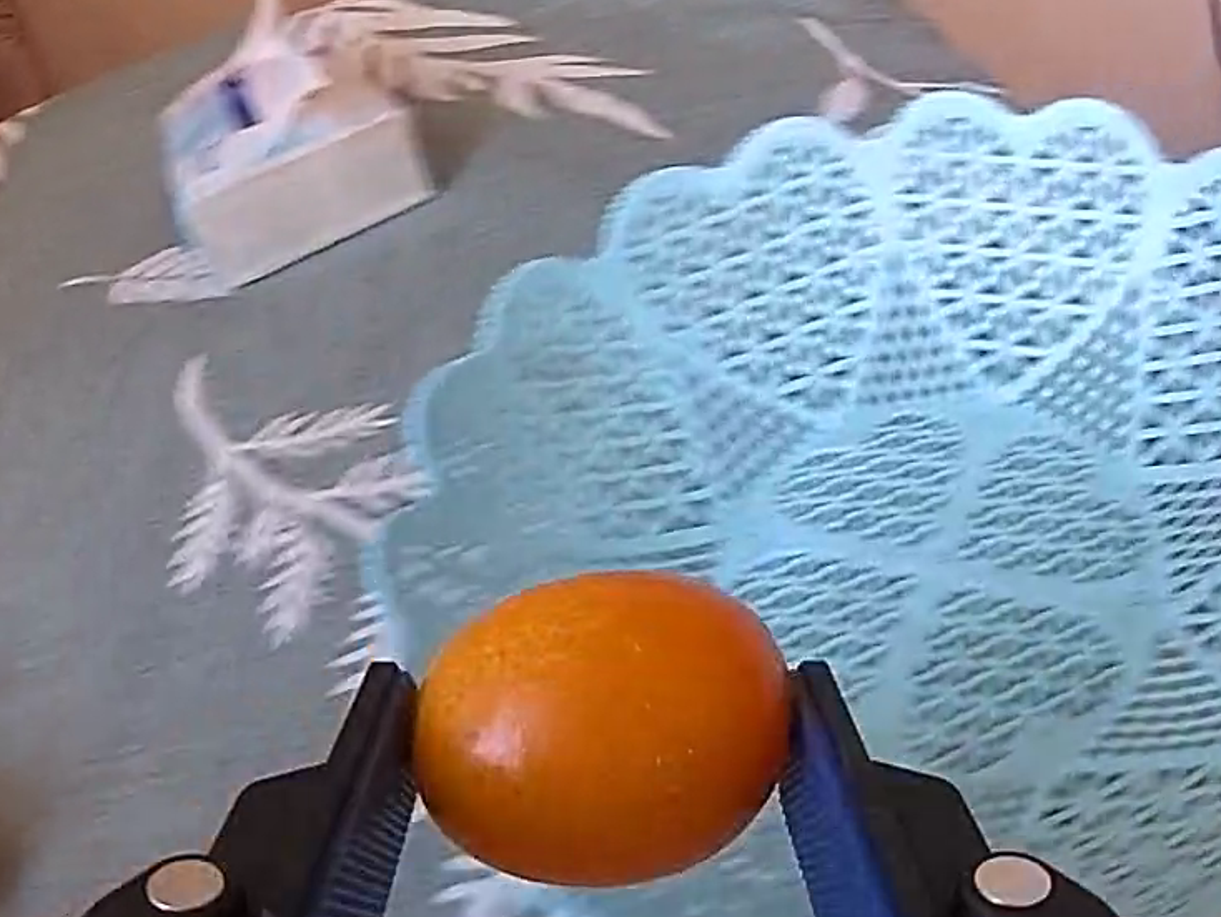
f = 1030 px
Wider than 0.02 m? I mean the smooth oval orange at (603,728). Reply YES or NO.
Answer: YES
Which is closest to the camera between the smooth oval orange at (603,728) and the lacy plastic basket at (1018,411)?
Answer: The smooth oval orange
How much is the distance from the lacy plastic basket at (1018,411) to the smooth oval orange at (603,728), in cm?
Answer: 17.7 cm
